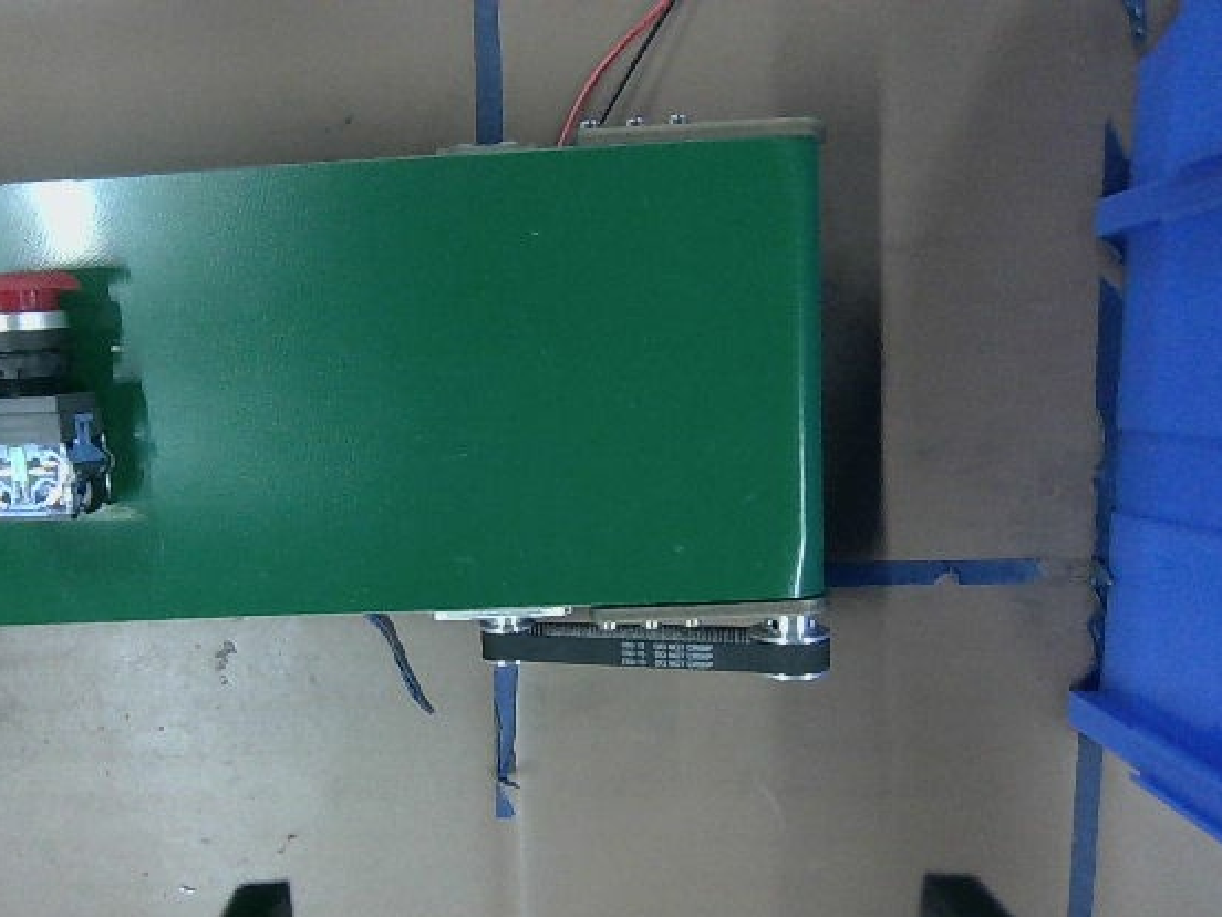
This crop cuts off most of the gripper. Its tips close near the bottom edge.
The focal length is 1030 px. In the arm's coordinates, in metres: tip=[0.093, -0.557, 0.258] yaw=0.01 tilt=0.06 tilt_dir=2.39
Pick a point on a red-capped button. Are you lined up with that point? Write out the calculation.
Red-capped button: at (1, 293)
Going straight down, the gripper lands at: (586, 654)
Offset right in the picture ~ -0.183 m
Offset up in the picture ~ 0.126 m
Picture right, in the arm's axes = (cos(yaw), sin(yaw)) = (cos(0.01), sin(0.01)) = (1.000, 0.010)
Picture up, in the arm's axes = (-sin(yaw), cos(yaw)) = (-0.010, 1.000)
Move = offset right * picture right + offset up * picture up = -0.183 * (1.000, 0.010) + 0.126 * (-0.010, 1.000) = (-0.184, 0.124) m
Target = tip + move = (0.093, -0.557) + (-0.184, 0.124) = (-0.091, -0.433) m
Distance to move = sqrt((-0.184)**2 + 0.124**2) = 0.222 m
Lined up (within 0.02 m)? 0.222 >= 0.02, so no
